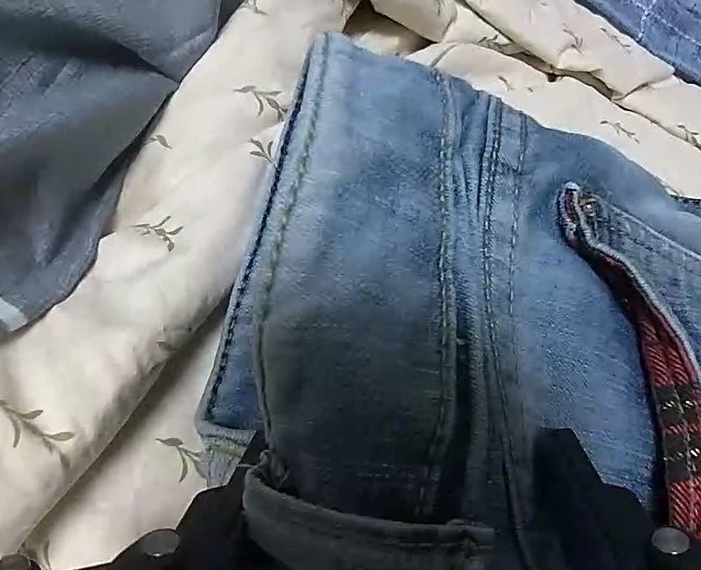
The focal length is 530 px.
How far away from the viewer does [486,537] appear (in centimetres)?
8.7

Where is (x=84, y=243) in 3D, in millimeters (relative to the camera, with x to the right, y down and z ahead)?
(-80, -13, 142)

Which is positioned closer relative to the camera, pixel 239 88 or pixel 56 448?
pixel 56 448

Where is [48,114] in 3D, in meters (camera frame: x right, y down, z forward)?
(-0.089, -0.049, 0.129)

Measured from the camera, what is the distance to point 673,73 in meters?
0.301

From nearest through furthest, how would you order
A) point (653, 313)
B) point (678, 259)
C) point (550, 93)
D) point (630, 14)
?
point (653, 313)
point (678, 259)
point (550, 93)
point (630, 14)

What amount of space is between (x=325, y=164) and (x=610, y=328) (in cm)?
8.2

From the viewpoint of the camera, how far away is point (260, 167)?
164 mm

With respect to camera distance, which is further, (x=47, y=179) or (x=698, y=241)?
(x=698, y=241)

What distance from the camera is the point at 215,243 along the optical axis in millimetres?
148

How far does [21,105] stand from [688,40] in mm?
397

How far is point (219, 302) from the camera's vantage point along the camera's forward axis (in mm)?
147

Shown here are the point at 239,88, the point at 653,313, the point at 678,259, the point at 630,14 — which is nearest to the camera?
the point at 653,313

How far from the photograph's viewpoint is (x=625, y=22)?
294 mm

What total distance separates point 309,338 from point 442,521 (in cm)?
4.5

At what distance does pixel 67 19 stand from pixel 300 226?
10.5 centimetres

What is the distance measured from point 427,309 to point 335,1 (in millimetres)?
159

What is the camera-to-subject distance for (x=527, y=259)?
124 millimetres

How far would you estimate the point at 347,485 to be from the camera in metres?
0.096

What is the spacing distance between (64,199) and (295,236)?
0.076 m

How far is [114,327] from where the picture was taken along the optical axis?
13.0 centimetres

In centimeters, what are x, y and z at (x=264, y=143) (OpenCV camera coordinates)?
(-2.9, -4.7, 16.9)

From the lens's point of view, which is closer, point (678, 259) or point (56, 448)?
point (56, 448)
